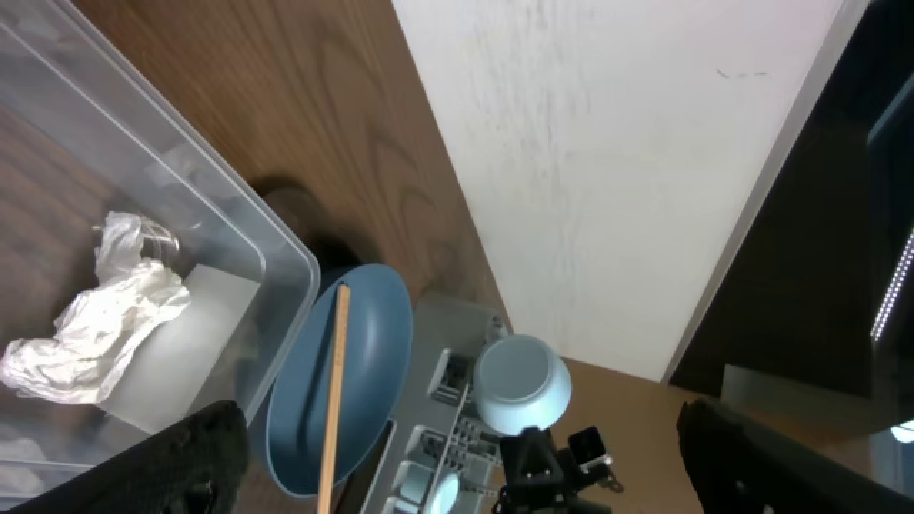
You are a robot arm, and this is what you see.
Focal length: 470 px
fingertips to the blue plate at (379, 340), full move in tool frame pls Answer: left by 8.5cm, then down by 22.0cm, then forward by 32.8cm
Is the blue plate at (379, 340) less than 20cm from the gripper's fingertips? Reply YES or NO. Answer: NO
